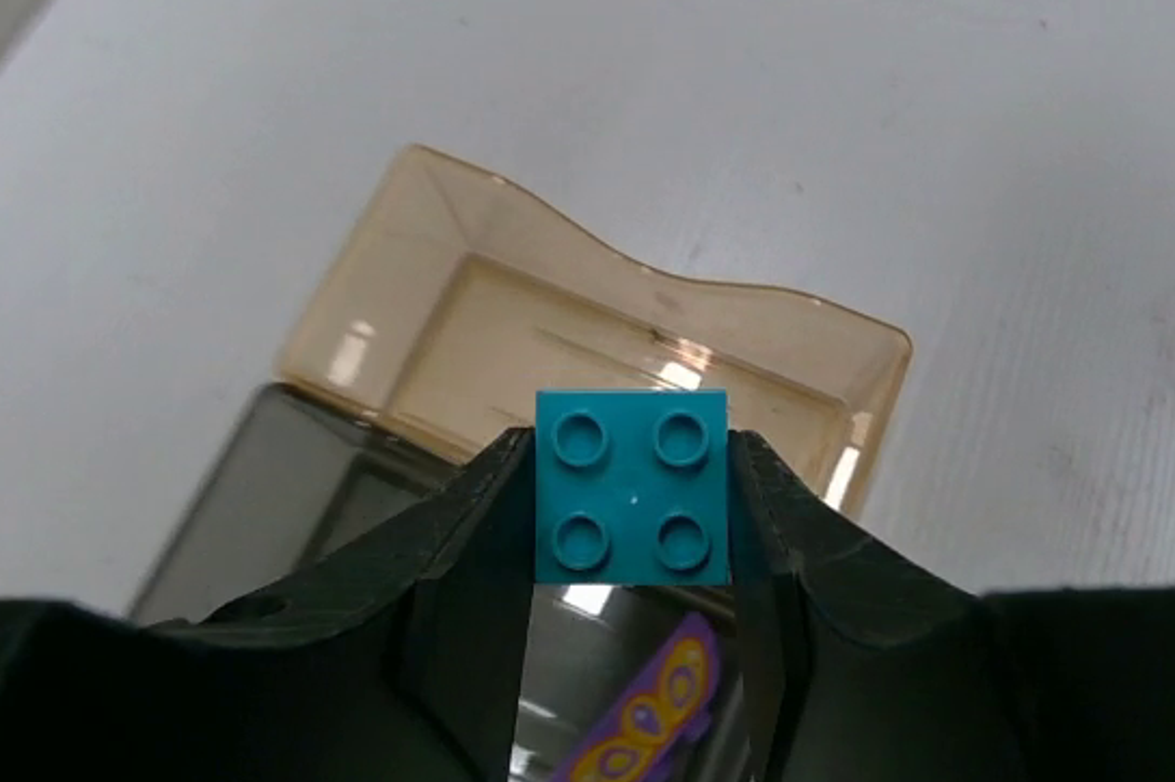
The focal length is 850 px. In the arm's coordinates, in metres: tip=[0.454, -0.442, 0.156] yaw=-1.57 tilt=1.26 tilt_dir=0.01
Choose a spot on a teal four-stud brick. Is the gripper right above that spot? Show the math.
Teal four-stud brick: pixel (633, 484)
Where the gripper would land: (629, 447)
Error right in the picture ≈ 0.001 m
Error up in the picture ≈ -0.010 m
Picture right, in the arm's axes = (cos(yaw), sin(yaw)) = (cos(-1.57), sin(-1.57)) = (0.001, -1.000)
Picture up, in the arm's axes = (-sin(yaw), cos(yaw)) = (1.000, 0.001)
Move = error right * picture right + error up * picture up = 0.001 * (0.001, -1.000) + (-0.010) * (1.000, 0.001) = (-0.010, -0.001) m
Target = tip + move = (0.454, -0.442) + (-0.010, -0.001) = (0.444, -0.443) m
Distance to move = sqrt((-0.010)^2 + (-0.001)^2) = 0.010 m
Lined up (within 0.02 m)? 0.010 < 0.02, so yes
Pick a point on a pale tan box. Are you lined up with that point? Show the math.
Pale tan box: pixel (592, 333)
Where the gripper would land: (629, 447)
Error right in the picture ≈ -0.023 m
Error up in the picture ≈ 0.076 m
Picture right, in the arm's axes = (cos(yaw), sin(yaw)) = (cos(-1.57), sin(-1.57)) = (0.001, -1.000)
Picture up, in the arm's axes = (-sin(yaw), cos(yaw)) = (1.000, 0.001)
Move = error right * picture right + error up * picture up = -0.023 * (0.001, -1.000) + 0.076 * (1.000, 0.001) = (0.076, 0.023) m
Target = tip + move = (0.454, -0.442) + (0.076, 0.023) = (0.530, -0.419) m
Distance to move = sqrt(0.076^2 + 0.023^2) = 0.079 m
Lined up (within 0.02 m)? 0.079 >= 0.02, so no
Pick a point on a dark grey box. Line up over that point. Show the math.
Dark grey box: pixel (268, 495)
Where the gripper would land: (629, 447)
Error right in the picture ≈ -0.112 m
Error up in the picture ≈ 0.011 m, ignoring height (the point only appears below the landing spot because of the viewpoint)
Picture right, in the arm's axes = (cos(yaw), sin(yaw)) = (cos(-1.57), sin(-1.57)) = (0.001, -1.000)
Picture up, in the arm's axes = (-sin(yaw), cos(yaw)) = (1.000, 0.001)
Move = error right * picture right + error up * picture up = -0.112 * (0.001, -1.000) + 0.011 * (1.000, 0.001) = (0.011, 0.112) m
Target = tip + move = (0.454, -0.442) + (0.011, 0.112) = (0.465, -0.330) m
Distance to move = sqrt(0.011^2 + 0.112^2) = 0.113 m
Lined up before the move (within 0.02 m)? 0.113 >= 0.02, so no
